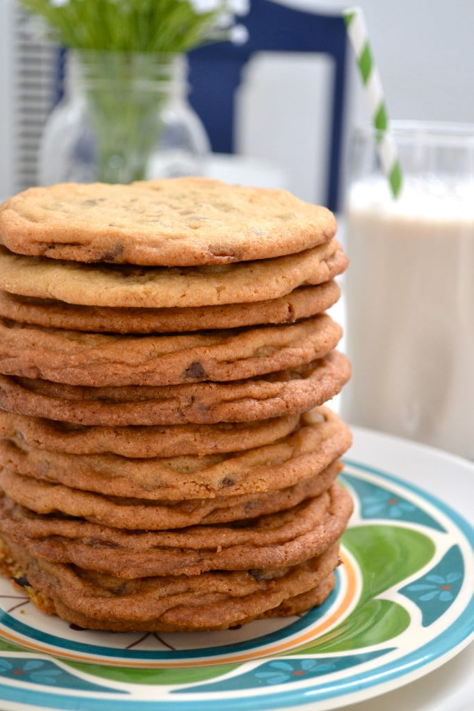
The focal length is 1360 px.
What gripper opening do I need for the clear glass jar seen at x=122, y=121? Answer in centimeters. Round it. 7 cm.
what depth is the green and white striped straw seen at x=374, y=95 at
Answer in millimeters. 488 mm.
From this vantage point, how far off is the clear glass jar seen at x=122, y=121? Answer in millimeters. 647 mm.
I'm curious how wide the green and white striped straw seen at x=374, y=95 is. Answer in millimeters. 6 mm.
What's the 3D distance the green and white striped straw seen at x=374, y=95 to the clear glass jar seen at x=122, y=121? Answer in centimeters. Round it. 19 cm.
